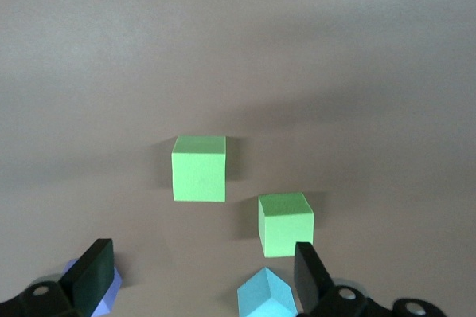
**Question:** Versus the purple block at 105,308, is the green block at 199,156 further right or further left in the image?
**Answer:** Right.

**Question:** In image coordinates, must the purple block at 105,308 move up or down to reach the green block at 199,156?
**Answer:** Up.

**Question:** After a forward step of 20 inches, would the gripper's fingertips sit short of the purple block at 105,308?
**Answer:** No.

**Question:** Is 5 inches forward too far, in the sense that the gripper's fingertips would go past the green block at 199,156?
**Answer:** No.

